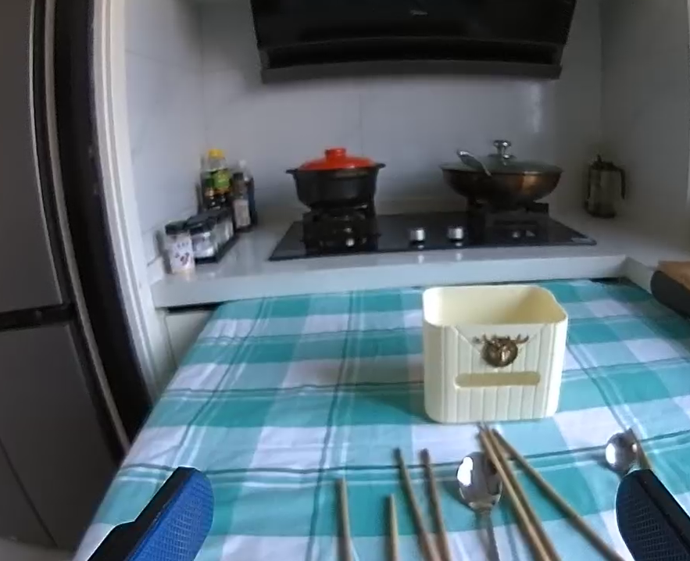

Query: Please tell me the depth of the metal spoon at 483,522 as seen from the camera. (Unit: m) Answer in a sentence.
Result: It's 0.383 m away.
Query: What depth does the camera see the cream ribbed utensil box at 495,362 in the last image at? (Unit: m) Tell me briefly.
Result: Approximately 0.502 m.
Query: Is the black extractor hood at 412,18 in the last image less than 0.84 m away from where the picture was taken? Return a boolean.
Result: false
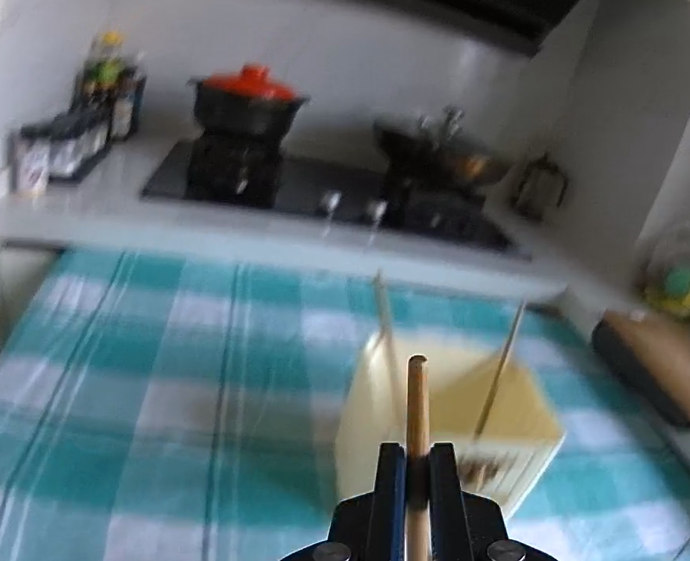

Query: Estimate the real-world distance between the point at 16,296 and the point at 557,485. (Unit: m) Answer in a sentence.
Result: That's roughly 0.853 m.
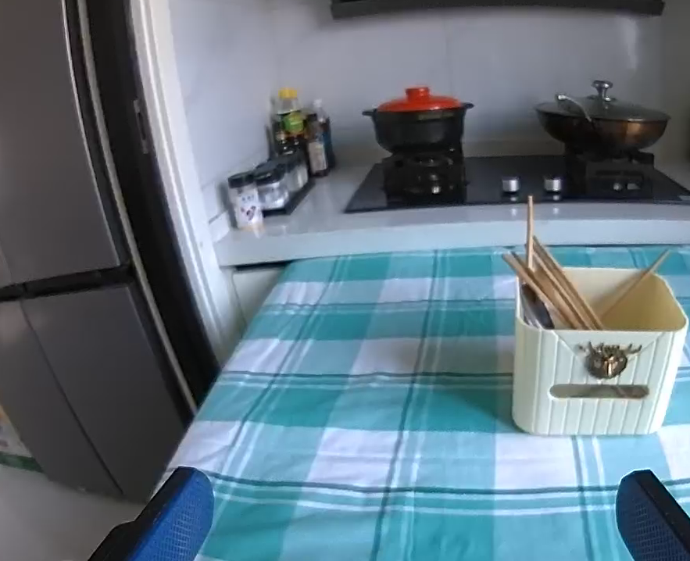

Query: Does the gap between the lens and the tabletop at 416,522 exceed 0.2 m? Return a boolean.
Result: true
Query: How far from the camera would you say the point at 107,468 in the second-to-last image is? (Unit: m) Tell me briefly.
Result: 0.364 m, roughly.
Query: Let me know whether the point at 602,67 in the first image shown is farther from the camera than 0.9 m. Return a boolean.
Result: true
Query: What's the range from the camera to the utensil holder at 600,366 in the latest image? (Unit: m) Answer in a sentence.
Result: I'd say 0.376 m.
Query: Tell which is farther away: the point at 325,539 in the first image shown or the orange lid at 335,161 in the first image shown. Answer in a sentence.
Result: The orange lid at 335,161 in the first image shown, it's more distant.
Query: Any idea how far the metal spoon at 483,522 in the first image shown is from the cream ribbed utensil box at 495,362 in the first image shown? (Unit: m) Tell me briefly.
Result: Close to 0.181 m.
